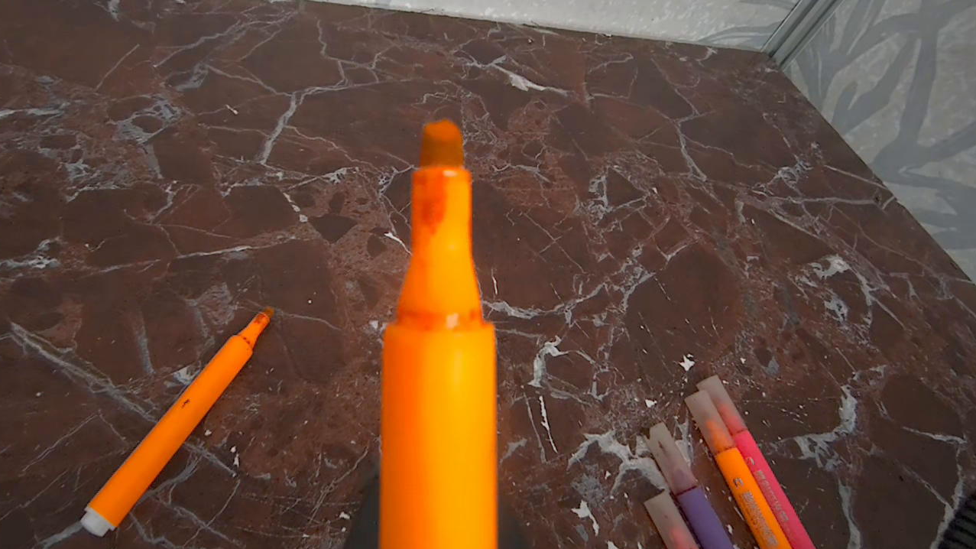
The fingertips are 19.0 cm off the work surface.
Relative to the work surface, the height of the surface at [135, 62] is 0.0 cm.
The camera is 29.2 cm above the work surface.
